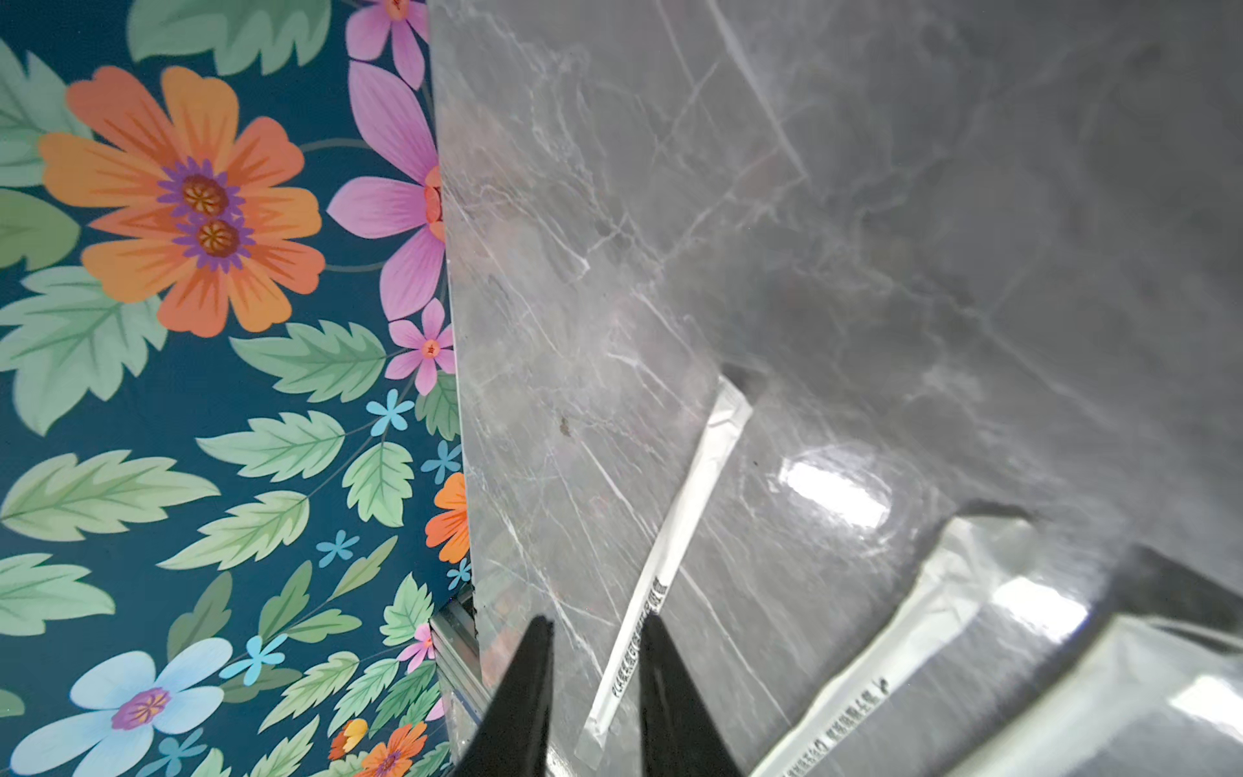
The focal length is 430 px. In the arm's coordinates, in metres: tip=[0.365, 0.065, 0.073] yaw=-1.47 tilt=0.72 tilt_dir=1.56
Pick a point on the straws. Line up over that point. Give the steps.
Straws: at (681, 519)
Going straight down, the gripper lands at: (724, 504)
Error right in the picture ≈ -0.015 m
Error up in the picture ≈ -0.014 m
Picture right, in the arm's axes = (cos(yaw), sin(yaw)) = (cos(-1.47), sin(-1.47)) = (0.101, -0.995)
Picture up, in the arm's axes = (-sin(yaw), cos(yaw)) = (0.995, 0.101)
Move = error right · picture right + error up · picture up = -0.015 · (0.101, -0.995) + (-0.014) · (0.995, 0.101) = (-0.015, 0.014) m
Target = tip + move = (0.365, 0.065) + (-0.015, 0.014) = (0.350, 0.079) m
Distance to move = √((-0.015)² + 0.014²) = 0.021 m
Lined up to begin with (within 0.02 m)? 0.021 ≥ 0.02, so no
